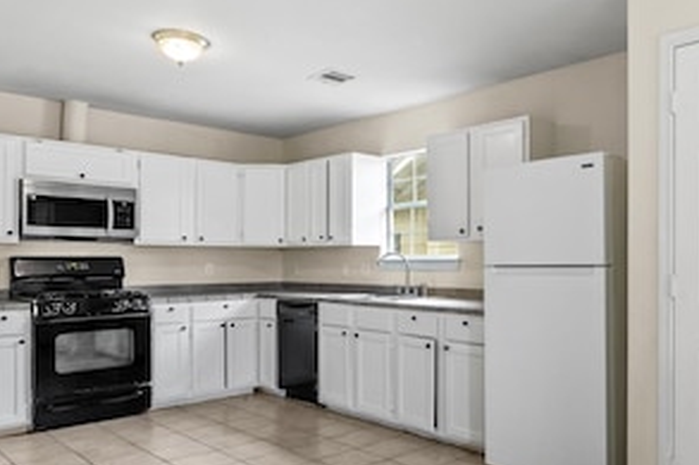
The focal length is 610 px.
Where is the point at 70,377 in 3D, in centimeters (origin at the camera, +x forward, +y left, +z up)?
(508, 201, -112)

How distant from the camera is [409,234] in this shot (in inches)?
218

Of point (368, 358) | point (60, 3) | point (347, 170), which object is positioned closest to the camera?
point (60, 3)

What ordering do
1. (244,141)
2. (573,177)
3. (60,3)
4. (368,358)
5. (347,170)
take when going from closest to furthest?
(573,177)
(60,3)
(368,358)
(347,170)
(244,141)

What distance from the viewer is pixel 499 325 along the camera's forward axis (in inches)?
136

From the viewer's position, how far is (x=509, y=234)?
340 centimetres

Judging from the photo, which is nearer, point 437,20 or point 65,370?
point 437,20

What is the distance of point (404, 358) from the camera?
4.40m

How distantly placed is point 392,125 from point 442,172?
125cm

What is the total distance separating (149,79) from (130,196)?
115cm

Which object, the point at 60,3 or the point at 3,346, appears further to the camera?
the point at 3,346

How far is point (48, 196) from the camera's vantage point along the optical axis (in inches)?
213

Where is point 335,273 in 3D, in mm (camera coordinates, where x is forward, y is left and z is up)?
(6284, 75, -423)

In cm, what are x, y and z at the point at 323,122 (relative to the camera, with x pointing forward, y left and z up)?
(627, 18, 106)

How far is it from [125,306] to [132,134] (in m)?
1.75

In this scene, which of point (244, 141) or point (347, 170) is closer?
point (347, 170)

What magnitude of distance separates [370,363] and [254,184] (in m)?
2.44

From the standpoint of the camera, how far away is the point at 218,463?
3.98 m

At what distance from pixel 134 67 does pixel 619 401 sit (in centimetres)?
396

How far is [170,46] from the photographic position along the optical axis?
3.99 m

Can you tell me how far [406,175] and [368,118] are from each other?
2.42 ft

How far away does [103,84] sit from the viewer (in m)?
5.29

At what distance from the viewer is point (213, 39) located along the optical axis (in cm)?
410
